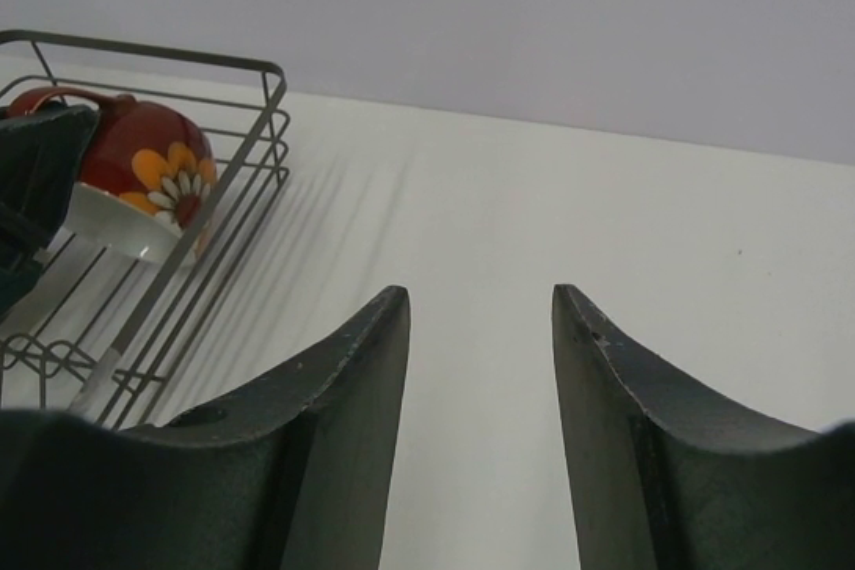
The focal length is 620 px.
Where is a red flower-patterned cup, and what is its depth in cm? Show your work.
Pixel: (148, 171)
Endpoints: (76, 233), (132, 95)
Size in pixels = sqrt((132 - 76)**2 + (233 - 95)**2) = 149 px
Real size ~ 9.3 cm
Depth = focal length * real size / size in pixels = 620 * 9.3 / 149 = 38.7 cm
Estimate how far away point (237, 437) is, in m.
0.063
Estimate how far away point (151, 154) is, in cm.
36.5
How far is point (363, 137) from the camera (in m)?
0.562
